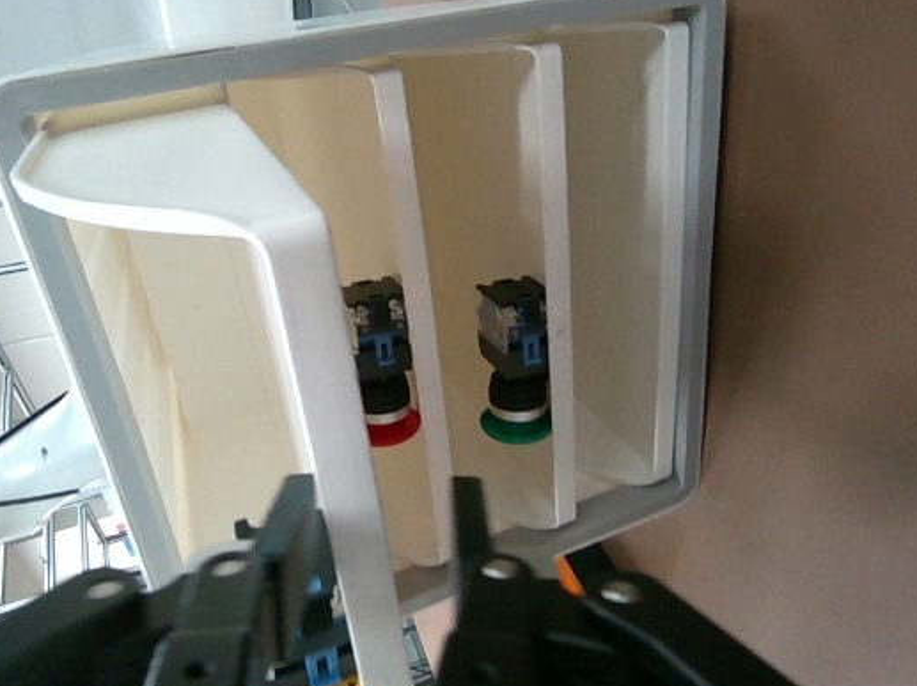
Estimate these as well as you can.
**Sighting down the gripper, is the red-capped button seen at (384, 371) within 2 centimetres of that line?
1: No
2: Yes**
2

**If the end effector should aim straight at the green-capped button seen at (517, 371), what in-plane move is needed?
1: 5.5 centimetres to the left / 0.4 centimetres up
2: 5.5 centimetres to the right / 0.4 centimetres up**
2

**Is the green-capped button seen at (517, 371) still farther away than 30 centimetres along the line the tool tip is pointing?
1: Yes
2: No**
2

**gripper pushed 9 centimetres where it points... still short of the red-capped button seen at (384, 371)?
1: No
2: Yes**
2

